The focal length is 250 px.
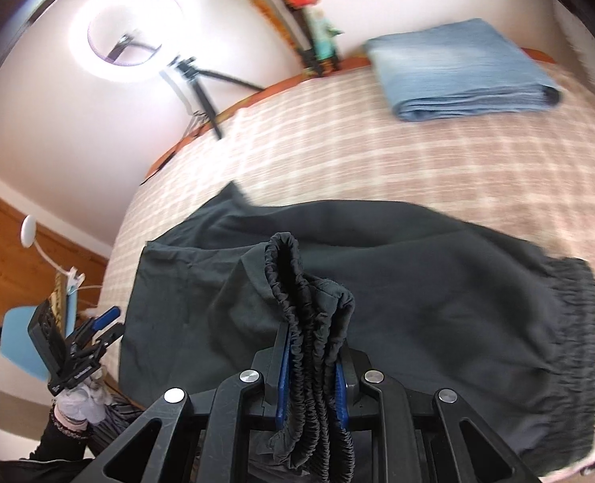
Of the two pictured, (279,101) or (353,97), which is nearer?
(353,97)

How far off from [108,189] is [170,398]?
1.114m

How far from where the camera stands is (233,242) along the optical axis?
258 mm

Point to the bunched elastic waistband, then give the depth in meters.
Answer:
(304, 291), 0.094 meters

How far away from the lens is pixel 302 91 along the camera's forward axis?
376mm

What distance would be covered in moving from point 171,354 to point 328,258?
0.219 metres

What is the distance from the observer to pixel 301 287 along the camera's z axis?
94 mm

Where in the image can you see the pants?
[443,291]

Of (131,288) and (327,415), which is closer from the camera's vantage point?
(327,415)

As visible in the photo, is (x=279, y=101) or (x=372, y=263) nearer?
(x=372, y=263)

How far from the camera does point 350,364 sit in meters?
0.079

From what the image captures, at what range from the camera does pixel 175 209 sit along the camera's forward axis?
0.405 m

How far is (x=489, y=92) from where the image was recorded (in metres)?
0.170

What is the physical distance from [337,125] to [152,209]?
42.3 centimetres

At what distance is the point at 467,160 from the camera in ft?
0.599

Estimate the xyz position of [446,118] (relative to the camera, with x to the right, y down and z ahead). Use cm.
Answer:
(16.0, -14.1, 21.4)

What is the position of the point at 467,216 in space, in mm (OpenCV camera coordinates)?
(134, -23, 164)

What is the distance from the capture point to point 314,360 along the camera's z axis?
0.286 feet

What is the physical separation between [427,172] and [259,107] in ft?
1.160
